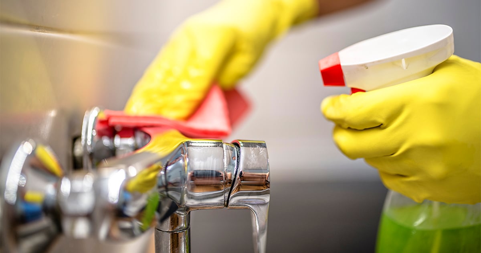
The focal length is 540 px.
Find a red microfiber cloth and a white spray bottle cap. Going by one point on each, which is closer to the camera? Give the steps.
Red microfiber cloth: pixel (195, 127), depth ≈ 54.1 cm
White spray bottle cap: pixel (389, 58), depth ≈ 40.1 cm
Compare the depths: 40.1 < 54.1
Closer to the camera: white spray bottle cap
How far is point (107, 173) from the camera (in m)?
0.335
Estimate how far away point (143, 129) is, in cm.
49.7
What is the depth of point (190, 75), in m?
0.626
